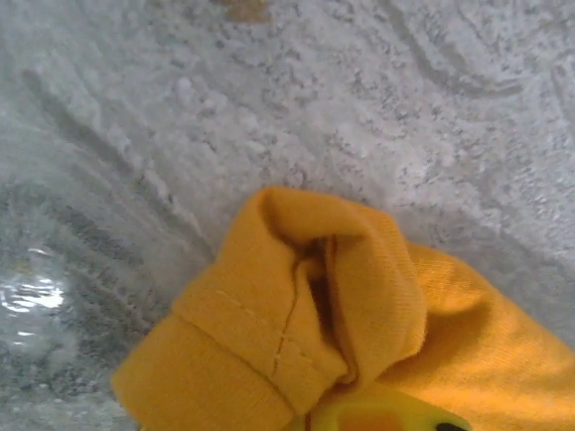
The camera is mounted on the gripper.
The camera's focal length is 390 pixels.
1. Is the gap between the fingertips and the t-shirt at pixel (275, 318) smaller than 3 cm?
No
